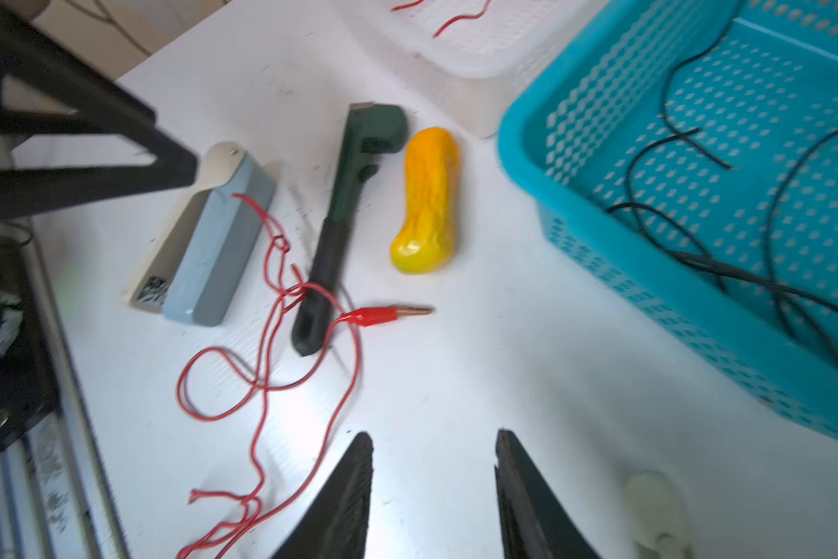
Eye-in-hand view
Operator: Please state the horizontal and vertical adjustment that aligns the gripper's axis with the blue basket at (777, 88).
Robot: 29.7 centimetres right and 9.8 centimetres up
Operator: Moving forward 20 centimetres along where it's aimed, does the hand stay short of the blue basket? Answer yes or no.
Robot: yes
